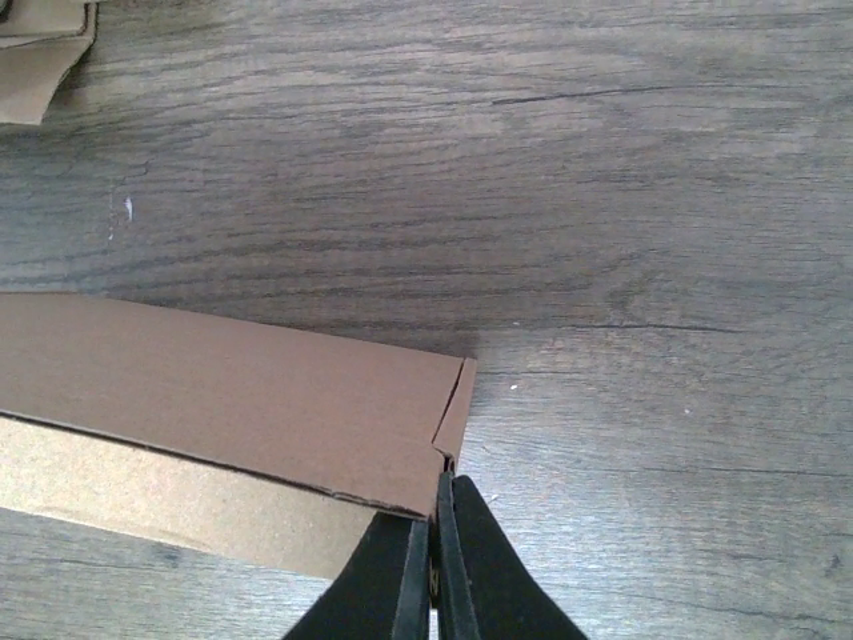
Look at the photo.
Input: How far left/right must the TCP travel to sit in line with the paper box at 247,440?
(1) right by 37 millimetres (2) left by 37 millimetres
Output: (2) left by 37 millimetres
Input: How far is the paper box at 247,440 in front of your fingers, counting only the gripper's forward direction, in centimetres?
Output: 1.1 centimetres
